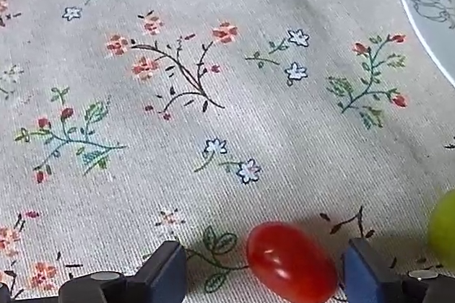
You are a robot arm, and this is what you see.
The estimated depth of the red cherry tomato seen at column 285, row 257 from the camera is 6.1 inches.
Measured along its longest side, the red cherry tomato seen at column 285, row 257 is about 1.2 inches.
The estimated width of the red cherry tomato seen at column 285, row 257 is 0.8 inches.
